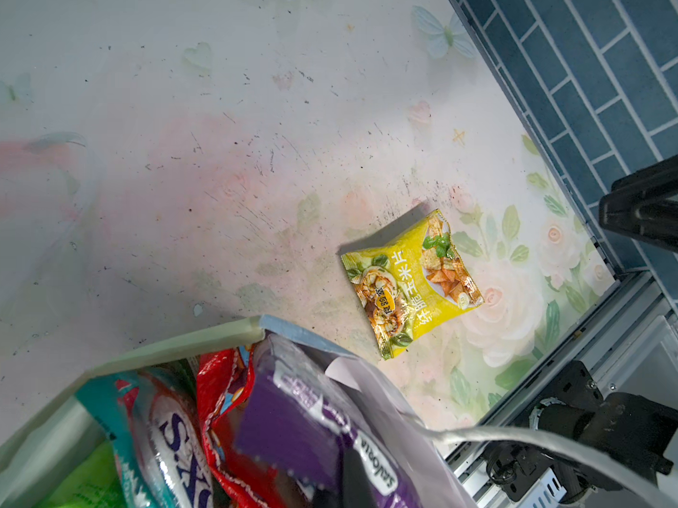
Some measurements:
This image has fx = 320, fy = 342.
Please tell me the depth of the surface at (492,385) as seen from the camera.
The surface at (492,385) sits about 16.5 inches away.
Please tell me the depth of the surface at (568,112) as seen from the camera.
That's 20.2 inches.
How far from the camera would you say the surface at (660,30) is?
15.7 inches or so.
If you stretched a string from the surface at (492,385) straight to the surface at (414,233), how long would it be?
About 8.8 inches apart.
